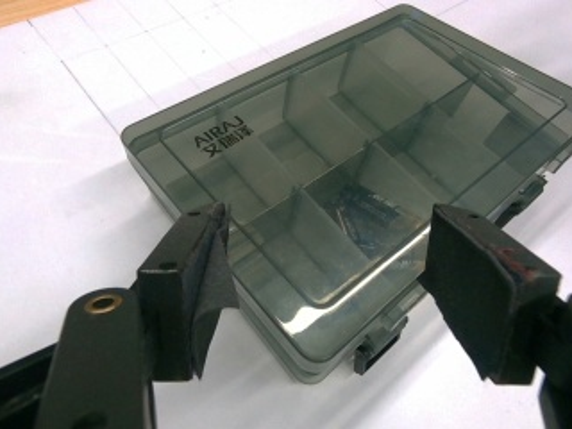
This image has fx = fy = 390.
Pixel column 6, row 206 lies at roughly 19.9 cm from the camera.
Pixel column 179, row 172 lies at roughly 16.7 cm from the camera.
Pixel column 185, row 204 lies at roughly 15.7 cm from the camera.
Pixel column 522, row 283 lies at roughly 6.8 cm from the camera.
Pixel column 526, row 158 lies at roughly 17.5 cm from the camera.
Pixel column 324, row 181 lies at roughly 19.1 cm from the camera.
